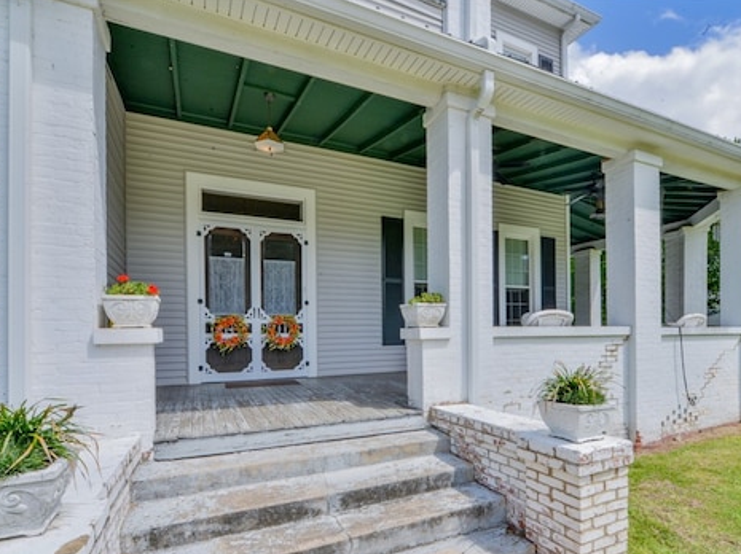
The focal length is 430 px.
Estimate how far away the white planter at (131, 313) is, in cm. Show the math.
Edge pixels: (103, 309), (159, 309)
Real span ≈ 36.3 cm
Apparent span = 159 − 103 = 56 px
Depth = focal length × real span ÷ apparent span = 430 × 36.3 ÷ 56 = 278.7 cm
